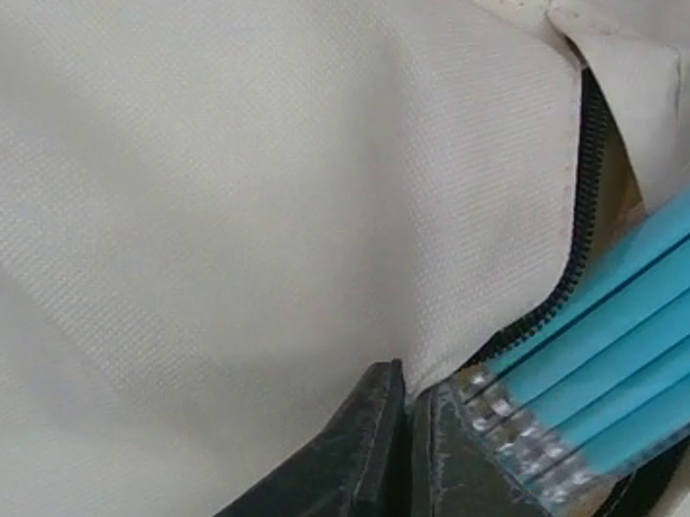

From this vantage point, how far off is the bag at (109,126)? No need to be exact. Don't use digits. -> Seven inches
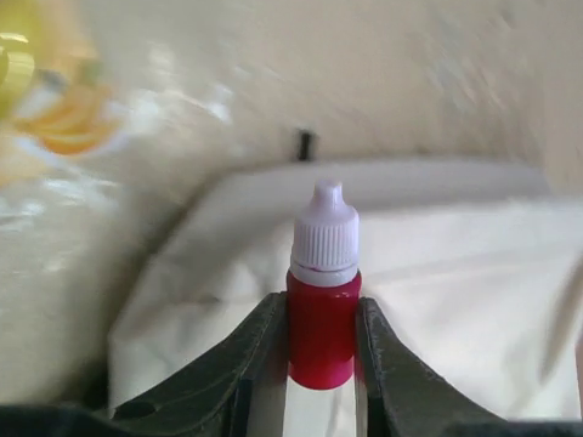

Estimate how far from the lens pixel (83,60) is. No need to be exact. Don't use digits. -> Eight inches
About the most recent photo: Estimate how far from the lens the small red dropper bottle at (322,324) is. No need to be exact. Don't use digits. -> Four inches
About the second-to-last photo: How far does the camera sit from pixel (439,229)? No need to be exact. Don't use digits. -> Six inches
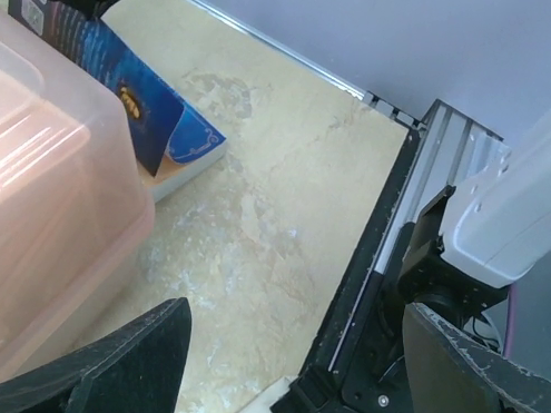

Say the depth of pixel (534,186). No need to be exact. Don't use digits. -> Nine inches
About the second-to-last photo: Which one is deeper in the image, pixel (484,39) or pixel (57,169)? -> Pixel (484,39)
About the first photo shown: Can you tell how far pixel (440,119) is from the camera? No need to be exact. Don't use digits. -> Six inches
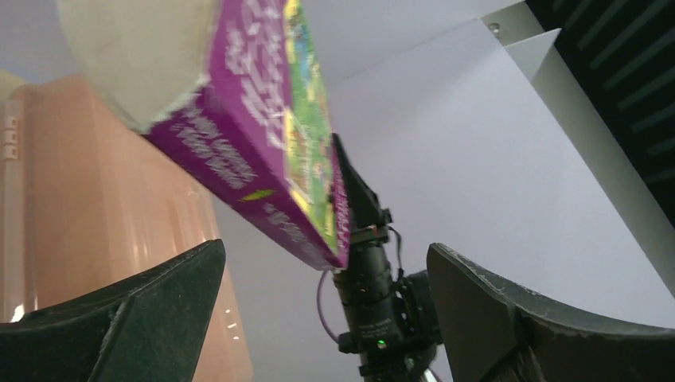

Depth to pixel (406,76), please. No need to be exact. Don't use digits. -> Thirty-six inches
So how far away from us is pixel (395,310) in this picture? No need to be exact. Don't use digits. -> Thirteen inches
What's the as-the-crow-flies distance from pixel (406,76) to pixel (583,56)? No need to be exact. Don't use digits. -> Seventy-six inches
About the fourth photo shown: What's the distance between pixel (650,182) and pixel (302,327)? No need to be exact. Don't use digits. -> Eighty-seven inches
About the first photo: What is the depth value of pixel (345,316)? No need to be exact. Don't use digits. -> Seven inches
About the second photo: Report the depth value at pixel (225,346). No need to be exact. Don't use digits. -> Four inches
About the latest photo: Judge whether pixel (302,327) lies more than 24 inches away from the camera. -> Yes
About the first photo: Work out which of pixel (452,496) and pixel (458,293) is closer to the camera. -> Pixel (452,496)
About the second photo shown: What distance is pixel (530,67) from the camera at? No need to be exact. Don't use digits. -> Fifteen inches
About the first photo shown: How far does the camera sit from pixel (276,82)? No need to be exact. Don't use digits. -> Seven inches
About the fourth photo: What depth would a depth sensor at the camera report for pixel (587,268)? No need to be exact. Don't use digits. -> Twenty-eight inches
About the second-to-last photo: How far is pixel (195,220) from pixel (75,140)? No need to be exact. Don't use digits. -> Nine inches
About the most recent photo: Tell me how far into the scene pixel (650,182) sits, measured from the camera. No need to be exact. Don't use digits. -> Seventy-six inches
